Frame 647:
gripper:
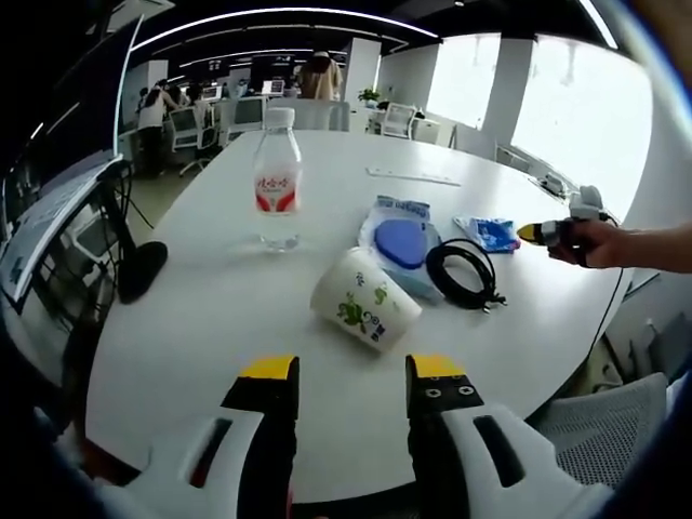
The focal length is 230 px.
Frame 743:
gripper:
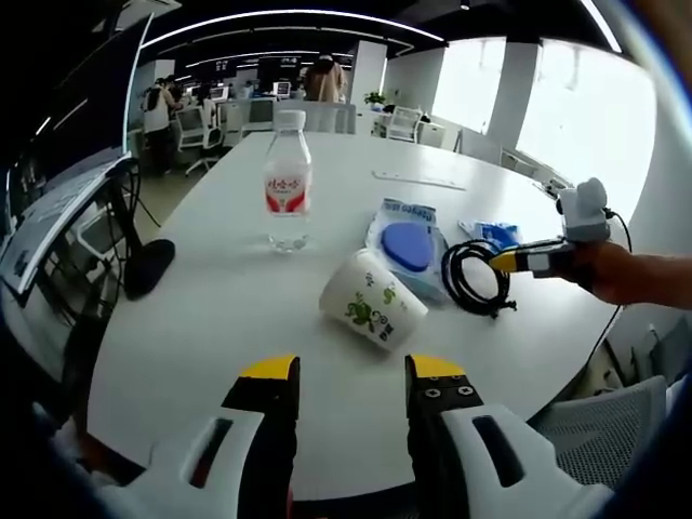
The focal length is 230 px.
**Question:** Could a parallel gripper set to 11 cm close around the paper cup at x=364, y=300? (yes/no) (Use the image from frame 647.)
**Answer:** yes

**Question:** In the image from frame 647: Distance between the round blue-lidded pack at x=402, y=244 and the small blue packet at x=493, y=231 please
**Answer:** about 22.5 cm

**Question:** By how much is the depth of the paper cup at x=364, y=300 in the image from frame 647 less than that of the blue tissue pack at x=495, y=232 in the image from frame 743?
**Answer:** 20.8 cm

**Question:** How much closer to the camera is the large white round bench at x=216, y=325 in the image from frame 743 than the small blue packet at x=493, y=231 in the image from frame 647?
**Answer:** 19.3 cm

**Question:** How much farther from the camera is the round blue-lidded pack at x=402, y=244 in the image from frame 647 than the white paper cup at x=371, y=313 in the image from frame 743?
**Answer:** 12.6 cm

